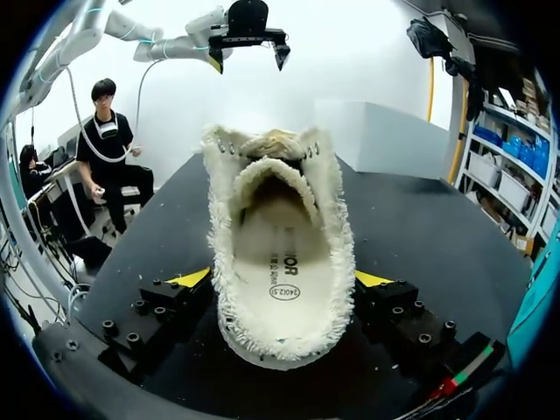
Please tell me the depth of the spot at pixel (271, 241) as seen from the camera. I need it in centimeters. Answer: around 13.3 cm
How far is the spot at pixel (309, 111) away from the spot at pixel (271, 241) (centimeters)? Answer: around 145.4 cm
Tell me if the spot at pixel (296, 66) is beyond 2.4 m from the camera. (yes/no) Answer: no
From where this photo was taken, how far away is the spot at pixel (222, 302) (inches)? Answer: around 2.8 in
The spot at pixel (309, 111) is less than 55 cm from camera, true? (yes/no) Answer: no
